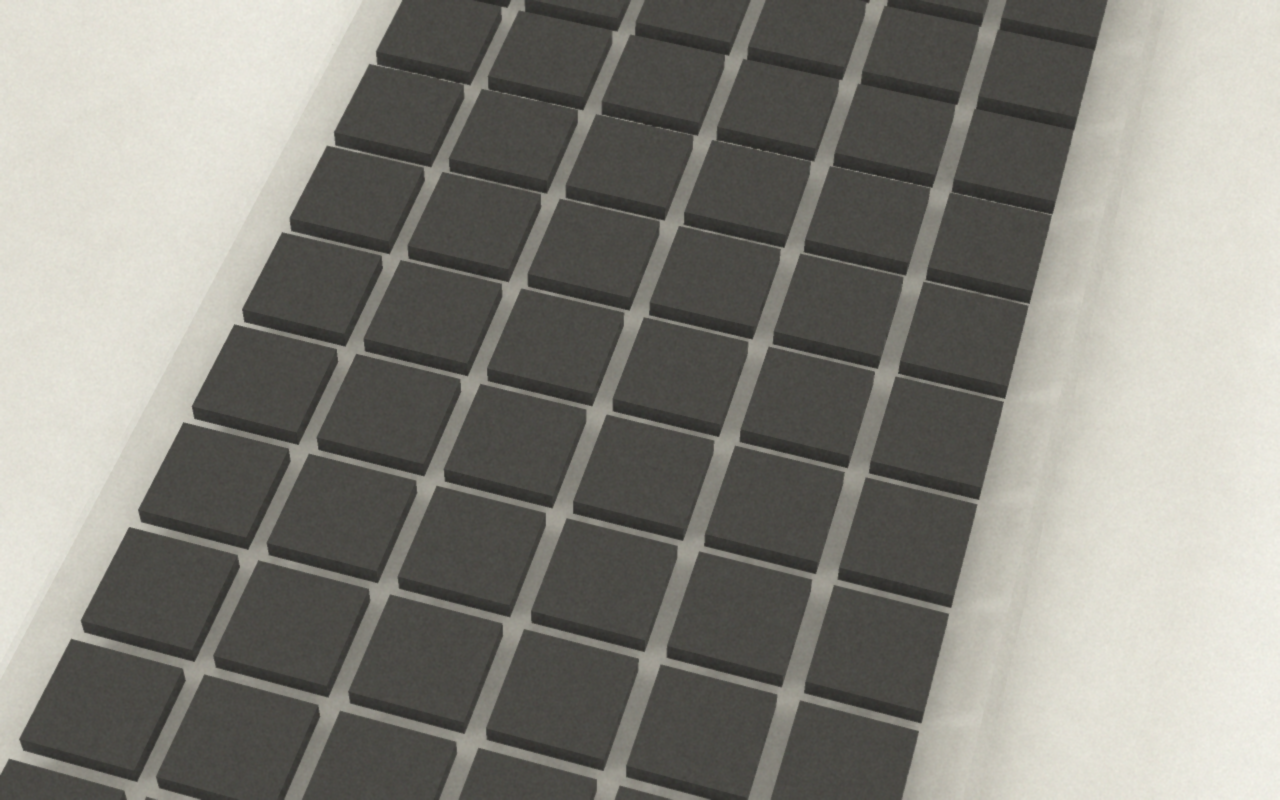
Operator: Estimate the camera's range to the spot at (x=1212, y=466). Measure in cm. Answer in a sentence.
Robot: The z-distance from the camera to the spot at (x=1212, y=466) is 37.0 cm.
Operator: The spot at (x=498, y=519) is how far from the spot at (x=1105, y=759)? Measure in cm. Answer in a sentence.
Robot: Measured point to point, the spot at (x=1105, y=759) and the spot at (x=498, y=519) are 9.0 cm apart.
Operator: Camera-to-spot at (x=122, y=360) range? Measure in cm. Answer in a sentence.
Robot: The spot at (x=122, y=360) has a depth from the camera of 37.9 cm.
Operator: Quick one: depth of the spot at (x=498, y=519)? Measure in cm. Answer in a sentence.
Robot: The z-distance from the camera to the spot at (x=498, y=519) is 34.1 cm.
